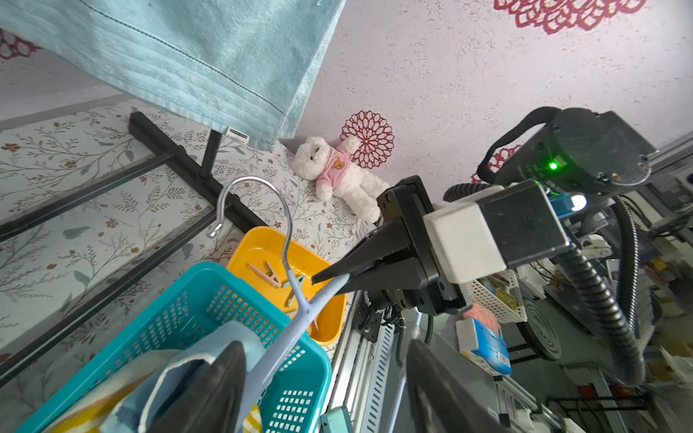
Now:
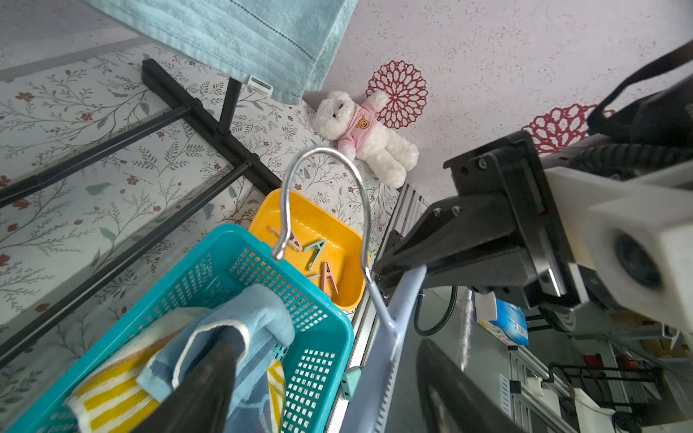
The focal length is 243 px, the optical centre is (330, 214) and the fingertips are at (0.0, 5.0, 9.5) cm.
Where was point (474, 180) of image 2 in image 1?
[389, 210]
